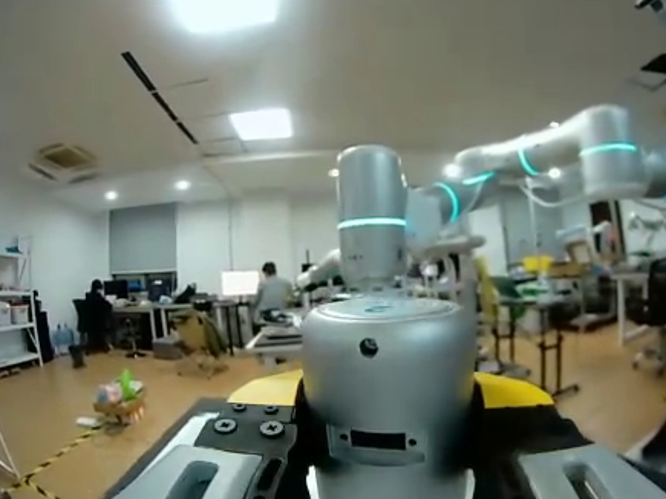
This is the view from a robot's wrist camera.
Can you measure point (x=434, y=166) to the probe near (x=389, y=426)?
4.58 m
Need depth of point (x=143, y=199) from the camera.
4.92 m
Is the probe near (x=389, y=426) nearer the camera than point (x=437, y=40), or is it the reverse?
the probe near (x=389, y=426)
For my depth test, please say which of point (x=247, y=112) and point (x=239, y=72) is the farther object.
point (x=247, y=112)
Let me know the depth of point (x=224, y=276).
4.71 m
